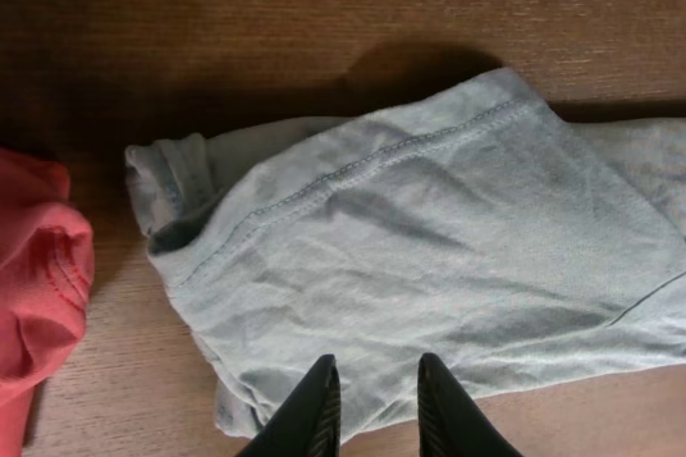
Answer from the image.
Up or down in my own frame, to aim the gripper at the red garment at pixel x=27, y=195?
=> Up.
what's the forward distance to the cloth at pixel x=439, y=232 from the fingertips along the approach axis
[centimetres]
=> 9.4 centimetres.
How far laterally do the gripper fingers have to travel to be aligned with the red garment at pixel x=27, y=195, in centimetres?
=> Left by 9.5 centimetres.
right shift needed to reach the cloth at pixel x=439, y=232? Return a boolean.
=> True
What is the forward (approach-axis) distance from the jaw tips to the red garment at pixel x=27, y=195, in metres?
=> 0.032 metres.
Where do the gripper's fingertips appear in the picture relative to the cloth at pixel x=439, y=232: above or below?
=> Below.
